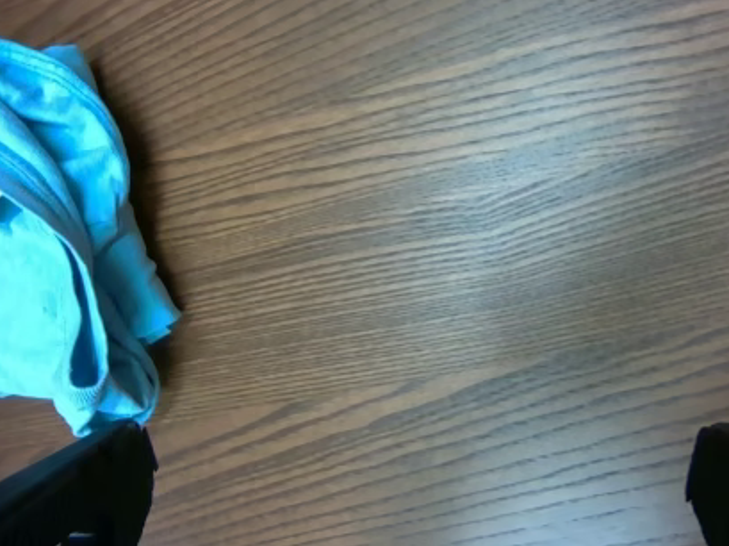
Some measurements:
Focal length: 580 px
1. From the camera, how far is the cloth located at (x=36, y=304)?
30.7 centimetres
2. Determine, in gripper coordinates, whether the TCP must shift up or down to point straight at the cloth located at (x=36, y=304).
down
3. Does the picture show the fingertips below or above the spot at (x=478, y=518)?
above
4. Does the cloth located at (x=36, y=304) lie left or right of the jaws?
left
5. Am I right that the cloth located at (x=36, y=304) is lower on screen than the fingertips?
no
